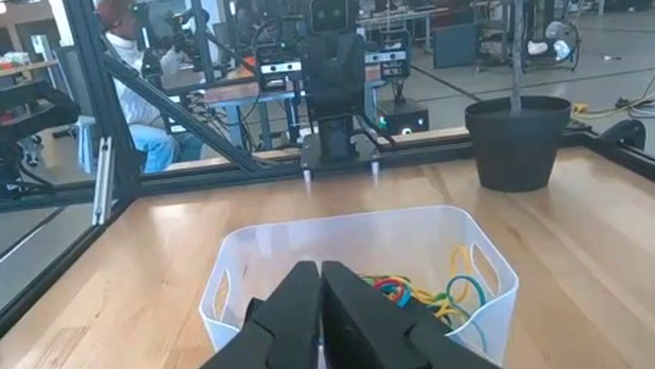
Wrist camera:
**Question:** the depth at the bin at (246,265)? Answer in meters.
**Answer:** around 0.394 m

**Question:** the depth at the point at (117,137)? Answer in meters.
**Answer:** around 0.743 m

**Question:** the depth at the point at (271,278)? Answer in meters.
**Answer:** around 0.408 m

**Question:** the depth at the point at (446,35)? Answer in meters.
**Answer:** around 3.923 m

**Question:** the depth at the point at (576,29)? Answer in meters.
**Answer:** around 4.539 m

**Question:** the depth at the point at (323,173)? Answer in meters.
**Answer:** around 0.758 m

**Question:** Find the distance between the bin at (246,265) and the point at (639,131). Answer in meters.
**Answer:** around 0.565 m

